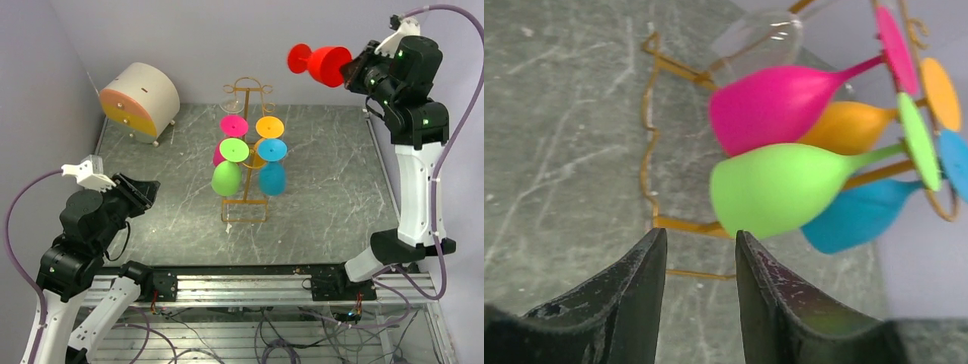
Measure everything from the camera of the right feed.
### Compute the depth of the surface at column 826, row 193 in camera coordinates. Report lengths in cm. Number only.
33.0

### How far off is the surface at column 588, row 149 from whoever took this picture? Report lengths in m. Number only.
0.491

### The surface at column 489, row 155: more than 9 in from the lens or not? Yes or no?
yes

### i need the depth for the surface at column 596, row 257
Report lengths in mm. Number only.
454

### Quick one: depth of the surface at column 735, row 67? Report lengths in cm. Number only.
43.8

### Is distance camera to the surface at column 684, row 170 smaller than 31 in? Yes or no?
yes

